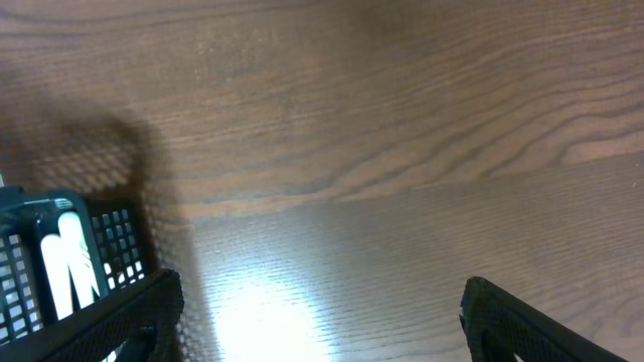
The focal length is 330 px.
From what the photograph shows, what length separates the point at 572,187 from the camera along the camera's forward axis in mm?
314

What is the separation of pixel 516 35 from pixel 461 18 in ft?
0.18

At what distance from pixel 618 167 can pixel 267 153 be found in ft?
1.11

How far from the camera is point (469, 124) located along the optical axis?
312mm

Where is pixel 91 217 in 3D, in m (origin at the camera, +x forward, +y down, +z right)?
(0.239, 0.028, -0.168)

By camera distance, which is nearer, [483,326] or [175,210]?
[483,326]

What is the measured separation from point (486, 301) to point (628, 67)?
1.201ft

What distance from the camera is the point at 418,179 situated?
315mm

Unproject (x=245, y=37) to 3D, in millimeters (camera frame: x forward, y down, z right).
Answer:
(310, -135, -70)

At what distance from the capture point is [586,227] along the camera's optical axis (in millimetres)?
316

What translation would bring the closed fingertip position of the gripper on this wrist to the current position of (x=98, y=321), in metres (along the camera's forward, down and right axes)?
(-0.029, -0.006, -0.045)

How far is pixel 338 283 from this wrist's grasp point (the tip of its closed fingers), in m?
0.24

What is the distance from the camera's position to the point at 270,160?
316mm

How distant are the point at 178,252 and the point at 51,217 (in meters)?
0.12

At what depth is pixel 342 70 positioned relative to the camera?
311mm

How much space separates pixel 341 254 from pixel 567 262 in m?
0.22

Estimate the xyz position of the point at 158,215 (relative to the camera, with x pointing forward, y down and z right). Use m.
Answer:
(0.319, 0.036, -0.157)

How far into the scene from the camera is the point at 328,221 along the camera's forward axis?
0.32m

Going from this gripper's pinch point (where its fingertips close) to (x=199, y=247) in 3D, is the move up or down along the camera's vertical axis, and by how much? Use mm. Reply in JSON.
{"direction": "down", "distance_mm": 32}

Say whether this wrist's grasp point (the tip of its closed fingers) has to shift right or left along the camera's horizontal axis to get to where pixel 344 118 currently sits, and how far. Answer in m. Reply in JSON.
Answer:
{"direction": "right", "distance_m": 0.025}

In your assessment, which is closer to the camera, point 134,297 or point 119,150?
point 134,297

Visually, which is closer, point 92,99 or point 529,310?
point 529,310

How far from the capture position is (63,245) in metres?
0.31

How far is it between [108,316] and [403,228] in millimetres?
280

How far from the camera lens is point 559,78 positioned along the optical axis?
309 mm
